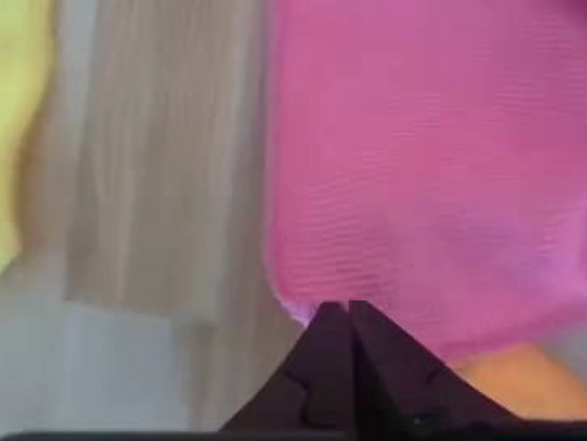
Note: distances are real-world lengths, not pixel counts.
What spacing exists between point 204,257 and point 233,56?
5.8 cm

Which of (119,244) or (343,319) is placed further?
(119,244)

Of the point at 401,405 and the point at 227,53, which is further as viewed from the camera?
the point at 227,53

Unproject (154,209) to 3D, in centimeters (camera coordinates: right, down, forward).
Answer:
(-4.0, -0.3, 15.0)

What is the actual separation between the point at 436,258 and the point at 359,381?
2.36 inches

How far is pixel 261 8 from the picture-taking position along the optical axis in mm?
151

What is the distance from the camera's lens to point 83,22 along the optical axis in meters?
0.153

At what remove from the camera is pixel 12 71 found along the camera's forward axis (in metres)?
0.149

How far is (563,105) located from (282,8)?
0.079m

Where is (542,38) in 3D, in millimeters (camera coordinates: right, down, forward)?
(66, -49, 142)

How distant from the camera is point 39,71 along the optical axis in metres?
0.150

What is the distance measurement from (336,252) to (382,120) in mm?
37

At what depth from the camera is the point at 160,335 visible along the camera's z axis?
14.9 centimetres

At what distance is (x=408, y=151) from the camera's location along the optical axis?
138 millimetres

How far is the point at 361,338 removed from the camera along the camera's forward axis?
0.282 ft

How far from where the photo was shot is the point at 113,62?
152 millimetres

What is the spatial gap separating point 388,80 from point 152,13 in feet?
0.231

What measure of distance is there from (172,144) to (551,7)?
0.110 meters

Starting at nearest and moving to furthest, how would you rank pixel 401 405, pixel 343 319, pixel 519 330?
1. pixel 401 405
2. pixel 343 319
3. pixel 519 330

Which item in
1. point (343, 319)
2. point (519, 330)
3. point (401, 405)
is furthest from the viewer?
point (519, 330)

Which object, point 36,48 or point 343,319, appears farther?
point 36,48

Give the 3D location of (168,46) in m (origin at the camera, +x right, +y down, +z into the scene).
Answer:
(-0.036, -0.050, 0.152)

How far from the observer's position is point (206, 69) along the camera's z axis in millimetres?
151
